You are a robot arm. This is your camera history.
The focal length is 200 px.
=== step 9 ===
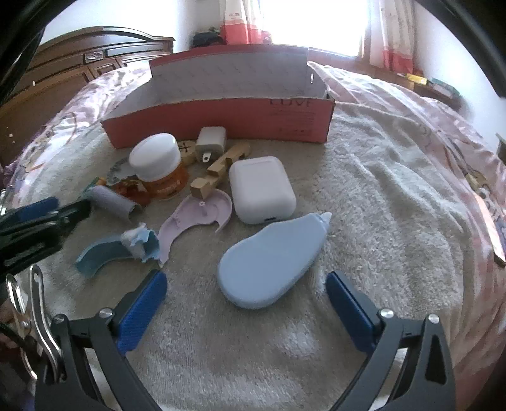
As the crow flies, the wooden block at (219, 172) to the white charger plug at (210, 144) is 3.2cm.
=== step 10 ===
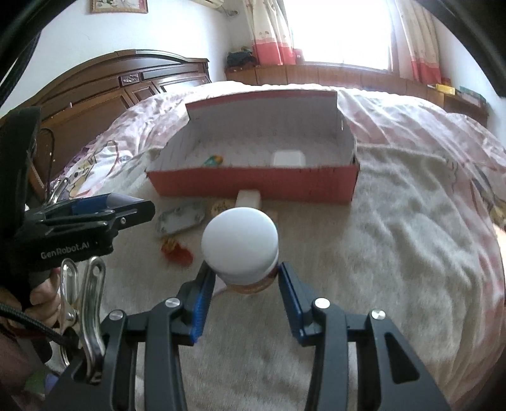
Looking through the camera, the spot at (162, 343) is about 5.1cm away.
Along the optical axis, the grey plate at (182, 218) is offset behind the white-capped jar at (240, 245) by 13.9cm.
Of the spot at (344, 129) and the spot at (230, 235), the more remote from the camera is the spot at (344, 129).
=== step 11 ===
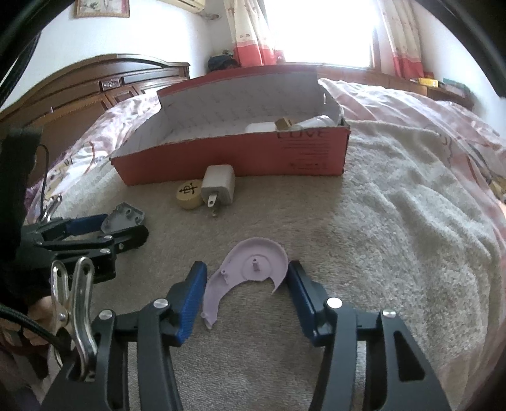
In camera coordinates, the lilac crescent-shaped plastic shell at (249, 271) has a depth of 12.3cm.
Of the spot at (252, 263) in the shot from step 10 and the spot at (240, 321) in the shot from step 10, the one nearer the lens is the spot at (252, 263) in the shot from step 10.
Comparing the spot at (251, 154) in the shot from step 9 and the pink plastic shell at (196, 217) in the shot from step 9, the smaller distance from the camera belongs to the pink plastic shell at (196, 217) in the shot from step 9.
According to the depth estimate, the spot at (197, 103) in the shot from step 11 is 28.8cm from the camera.
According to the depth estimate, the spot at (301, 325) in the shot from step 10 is 6.5cm from the camera.
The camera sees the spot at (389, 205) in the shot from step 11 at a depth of 13.5cm.
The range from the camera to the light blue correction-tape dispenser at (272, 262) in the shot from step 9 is 10.4cm.
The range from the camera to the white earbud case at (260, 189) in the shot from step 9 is 12.8cm.
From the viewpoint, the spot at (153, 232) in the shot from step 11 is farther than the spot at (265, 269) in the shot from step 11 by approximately 4.4cm.
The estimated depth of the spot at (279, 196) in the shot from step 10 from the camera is 22.1cm.
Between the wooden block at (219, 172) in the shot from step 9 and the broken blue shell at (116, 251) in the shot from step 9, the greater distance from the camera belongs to the wooden block.
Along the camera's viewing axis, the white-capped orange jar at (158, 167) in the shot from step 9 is 12.7cm out.
